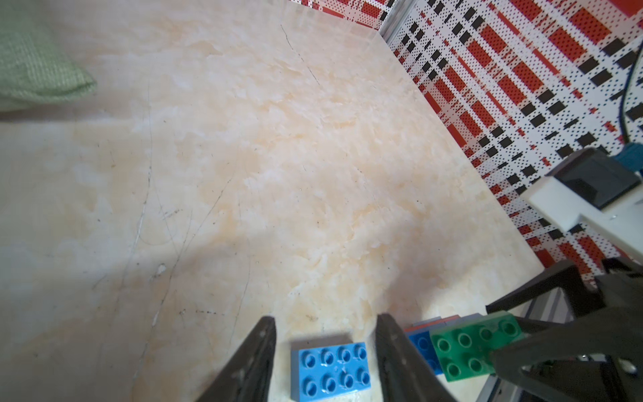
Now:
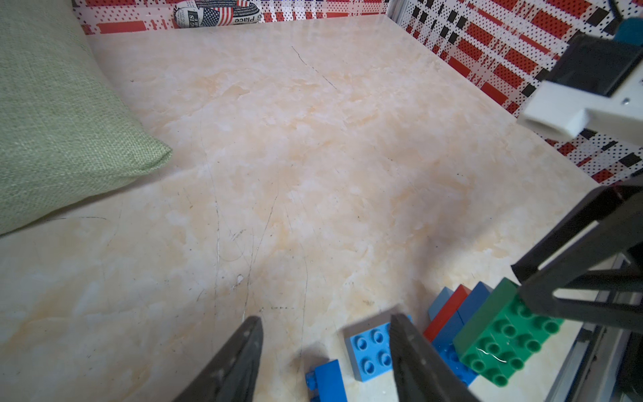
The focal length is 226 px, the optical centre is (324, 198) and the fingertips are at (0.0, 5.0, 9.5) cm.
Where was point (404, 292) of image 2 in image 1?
[350, 311]
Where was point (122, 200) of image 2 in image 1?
[6, 133]
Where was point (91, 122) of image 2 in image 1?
out of view
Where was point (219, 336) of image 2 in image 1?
[115, 341]
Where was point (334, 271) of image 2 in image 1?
[280, 277]
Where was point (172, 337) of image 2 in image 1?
[39, 336]
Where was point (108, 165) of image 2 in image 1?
out of view
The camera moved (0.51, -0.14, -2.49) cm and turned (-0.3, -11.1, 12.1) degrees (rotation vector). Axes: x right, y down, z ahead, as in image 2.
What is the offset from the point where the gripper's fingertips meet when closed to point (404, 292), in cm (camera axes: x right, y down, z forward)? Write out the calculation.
Match in image 1: (350, 311)
Lens distortion: small, but non-square pixels can throw off triangulation
Estimated depth ~ 24.5 cm
Right of the camera ~ 8.6 cm
Down from the camera ~ 9.5 cm
From the fingertips = (right, down, depth) - fingertips = (8.6, 9.5, 24.5) - (0.0, 5.0, 9.5) = (8.6, 4.5, 15.0) cm
Between the fingers? no
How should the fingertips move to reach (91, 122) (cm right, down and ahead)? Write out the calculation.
Match in image 1: out of view, so can't triangulate
Estimated depth ~ 15.3 cm
Right of the camera ~ -15.9 cm
Down from the camera ~ -4.8 cm
From the fingertips = (right, down, depth) - fingertips = (-15.9, -4.8, 15.3) - (0.0, 5.0, 9.5) = (-15.9, -9.8, 5.8) cm
Between the fingers? no
